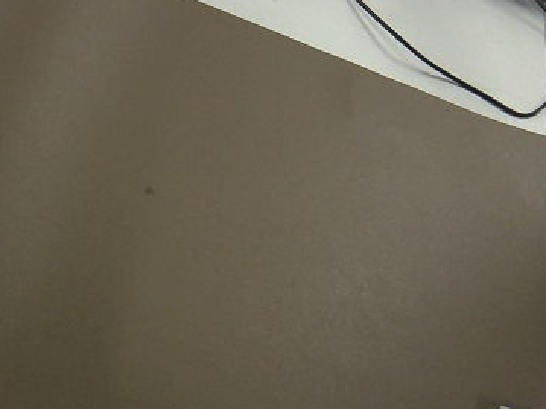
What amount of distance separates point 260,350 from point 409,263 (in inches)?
3.37

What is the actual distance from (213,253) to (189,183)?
33 millimetres

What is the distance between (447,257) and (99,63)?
18.0 cm

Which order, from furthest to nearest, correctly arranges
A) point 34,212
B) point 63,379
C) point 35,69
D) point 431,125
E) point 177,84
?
point 431,125 > point 177,84 > point 35,69 > point 34,212 > point 63,379

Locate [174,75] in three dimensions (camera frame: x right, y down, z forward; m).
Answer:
(-0.046, -0.060, 0.324)

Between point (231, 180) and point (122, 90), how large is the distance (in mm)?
63

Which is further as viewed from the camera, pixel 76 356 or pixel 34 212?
pixel 34 212

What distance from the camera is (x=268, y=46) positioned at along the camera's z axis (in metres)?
0.354

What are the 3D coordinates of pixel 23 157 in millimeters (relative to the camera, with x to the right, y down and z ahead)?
(-99, -19, 274)

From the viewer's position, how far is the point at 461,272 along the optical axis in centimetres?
32.7

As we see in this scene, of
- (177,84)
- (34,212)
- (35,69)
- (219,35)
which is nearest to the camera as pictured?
(34,212)

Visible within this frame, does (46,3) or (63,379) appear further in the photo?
(46,3)

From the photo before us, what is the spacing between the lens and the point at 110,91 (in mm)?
306

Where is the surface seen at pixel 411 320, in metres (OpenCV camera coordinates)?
(0.058, 0.049, 0.305)

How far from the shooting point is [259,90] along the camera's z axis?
33.8 centimetres

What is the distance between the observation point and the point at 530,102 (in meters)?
0.579

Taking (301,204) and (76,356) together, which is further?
(301,204)

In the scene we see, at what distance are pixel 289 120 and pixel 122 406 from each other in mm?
156

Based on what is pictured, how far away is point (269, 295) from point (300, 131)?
0.088m

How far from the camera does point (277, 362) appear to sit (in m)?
0.272

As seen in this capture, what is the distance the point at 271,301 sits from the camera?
28.4cm

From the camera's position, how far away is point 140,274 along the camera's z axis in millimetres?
269

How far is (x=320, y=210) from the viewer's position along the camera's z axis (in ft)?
1.036
